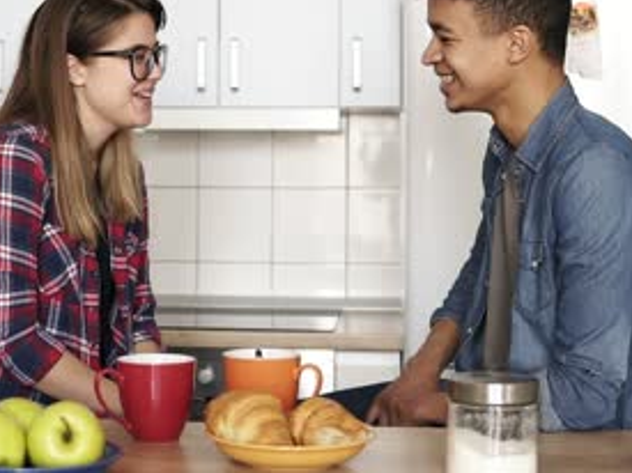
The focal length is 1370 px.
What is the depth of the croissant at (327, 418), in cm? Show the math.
Edges: (290, 424), (365, 424)
Actual size ≈ 8.6 cm
Size in pixels = 365 − 290 = 75 px
Distance from the camera = focal length × actual size / size in pixels = 1370 × 8.6 / 75 = 157.1 cm
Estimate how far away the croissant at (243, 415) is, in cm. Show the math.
Edges: (205, 415), (289, 419)
Actual size ≈ 9.6 cm
Size in pixels = √((289 − 205)² + (419 − 415)²) = 84 px
Distance from the camera = focal length × actual size / size in pixels = 1370 × 9.6 / 84 = 156.6 cm
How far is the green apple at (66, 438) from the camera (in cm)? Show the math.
Edges: (25, 436), (106, 436)
Actual size ≈ 8.6 cm
Size in pixels = 106 − 25 = 81 px
Distance from the camera = focal length × actual size / size in pixels = 1370 × 8.6 / 81 = 145.5 cm
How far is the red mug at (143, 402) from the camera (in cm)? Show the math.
Edges: (102, 374), (195, 374)
Actual size ≈ 11.4 cm
Size in pixels = 195 − 102 = 93 px
Distance from the camera = focal length × actual size / size in pixels = 1370 × 11.4 / 93 = 167.9 cm
